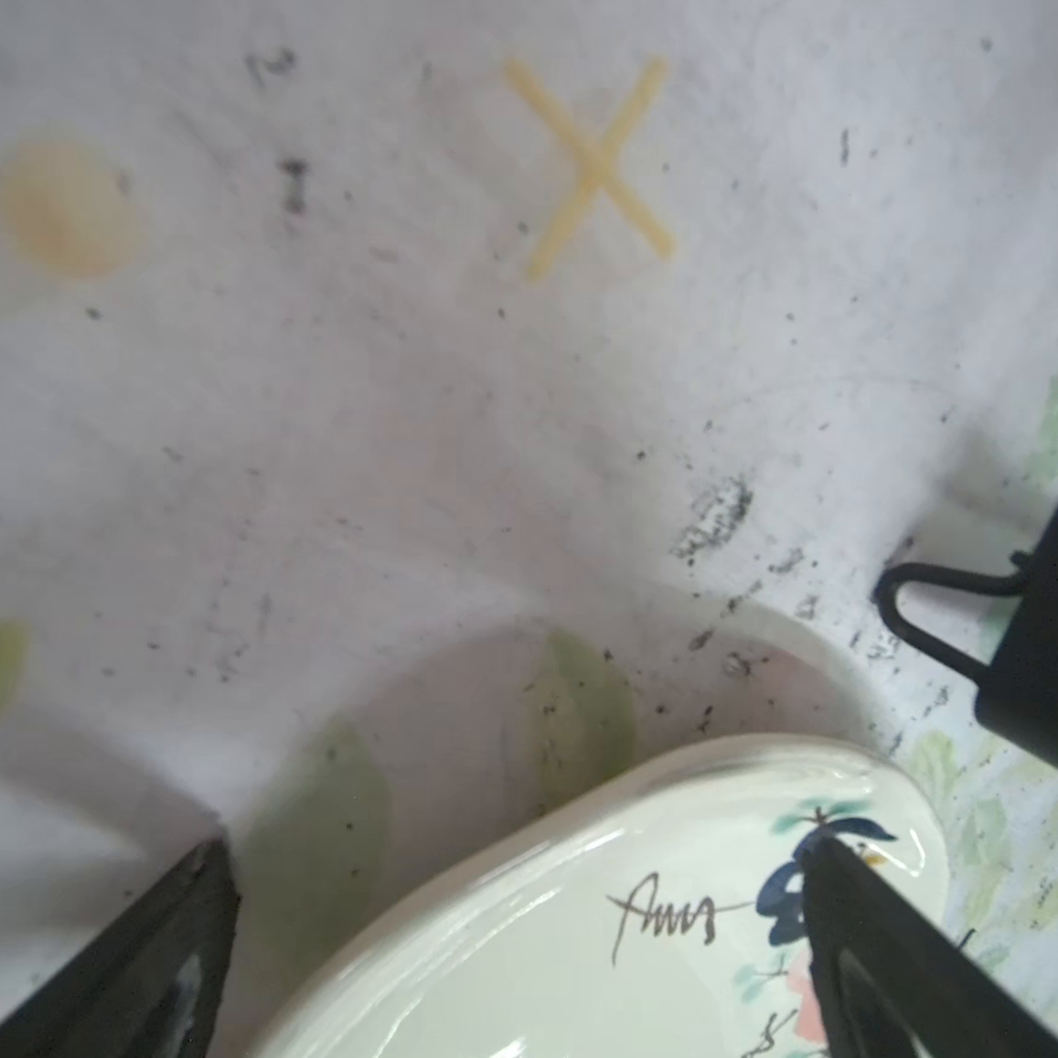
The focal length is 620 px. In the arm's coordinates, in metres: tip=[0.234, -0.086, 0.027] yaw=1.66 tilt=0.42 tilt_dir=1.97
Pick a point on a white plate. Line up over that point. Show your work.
White plate: at (535, 980)
Where the gripper would land: (473, 790)
Offset right in the image ~ 0.010 m
Offset up in the image ~ -0.044 m
Image right, in the arm's axes = (cos(yaw), sin(yaw)) = (cos(1.66), sin(1.66)) = (-0.089, 0.996)
Image up, in the arm's axes = (-sin(yaw), cos(yaw)) = (-0.996, -0.089)
Move = offset right * image right + offset up * image up = 0.010 * (-0.089, 0.996) + (-0.044) * (-0.996, -0.089) = (0.043, 0.014) m
Target = tip + move = (0.234, -0.086) + (0.043, 0.014) = (0.277, -0.072) m
Length of the move = sqrt(0.043**2 + 0.014**2) = 0.045 m
Lined up before the move (within 0.02 m)? 0.045 >= 0.02, so no
